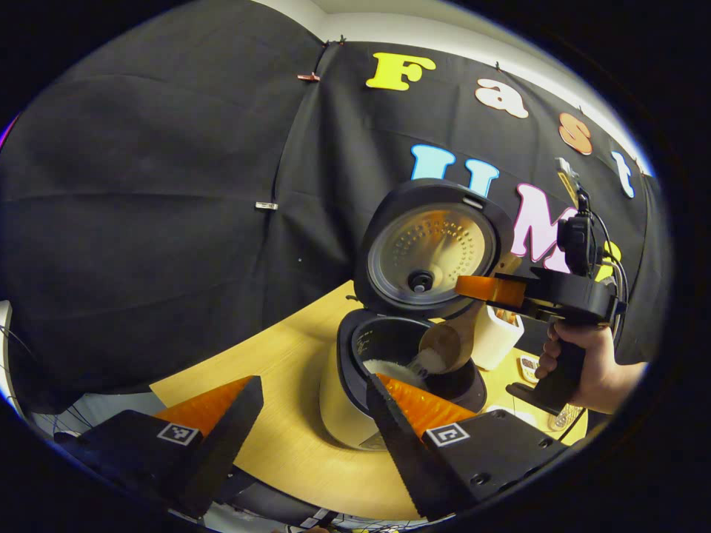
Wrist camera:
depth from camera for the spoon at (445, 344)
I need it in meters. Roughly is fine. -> 0.31 meters
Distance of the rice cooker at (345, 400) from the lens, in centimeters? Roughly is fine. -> 23 centimeters
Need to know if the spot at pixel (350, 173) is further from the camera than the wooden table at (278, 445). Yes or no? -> Yes
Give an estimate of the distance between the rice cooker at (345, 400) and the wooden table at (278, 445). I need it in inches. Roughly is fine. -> 6 inches
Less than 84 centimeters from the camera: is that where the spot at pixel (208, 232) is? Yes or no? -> Yes
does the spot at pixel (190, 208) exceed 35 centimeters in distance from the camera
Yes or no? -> Yes
